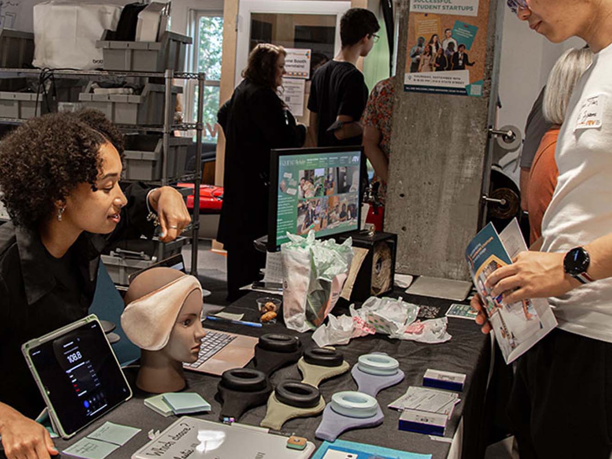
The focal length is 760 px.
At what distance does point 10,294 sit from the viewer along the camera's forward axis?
156cm

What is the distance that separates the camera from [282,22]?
21.0 ft

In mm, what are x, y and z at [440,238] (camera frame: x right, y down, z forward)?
(545, 38, 3115)

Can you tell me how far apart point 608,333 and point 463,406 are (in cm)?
35

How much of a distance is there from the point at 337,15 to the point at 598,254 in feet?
16.8

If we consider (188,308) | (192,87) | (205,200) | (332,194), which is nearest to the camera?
(188,308)

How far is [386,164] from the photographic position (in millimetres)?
3837

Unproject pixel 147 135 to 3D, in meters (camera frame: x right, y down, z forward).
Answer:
(-1.00, -0.60, 4.79)

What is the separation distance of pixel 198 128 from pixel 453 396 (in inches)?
141

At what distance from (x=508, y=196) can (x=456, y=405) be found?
164 centimetres

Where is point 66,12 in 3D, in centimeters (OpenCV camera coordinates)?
(-152, -137, 477)

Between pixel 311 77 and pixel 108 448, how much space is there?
5311mm

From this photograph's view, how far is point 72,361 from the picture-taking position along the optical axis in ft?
4.83

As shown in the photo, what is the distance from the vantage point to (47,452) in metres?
1.30

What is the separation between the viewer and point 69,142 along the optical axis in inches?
63.9

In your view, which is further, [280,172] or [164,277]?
[280,172]

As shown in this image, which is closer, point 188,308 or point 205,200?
point 188,308

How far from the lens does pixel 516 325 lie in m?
1.64

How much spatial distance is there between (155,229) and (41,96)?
9.40ft

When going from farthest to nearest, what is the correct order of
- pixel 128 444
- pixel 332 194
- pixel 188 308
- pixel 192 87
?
pixel 192 87, pixel 332 194, pixel 188 308, pixel 128 444

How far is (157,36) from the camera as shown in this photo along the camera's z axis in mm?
4544

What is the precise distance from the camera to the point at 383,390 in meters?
1.77

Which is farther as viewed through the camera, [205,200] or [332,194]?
[205,200]
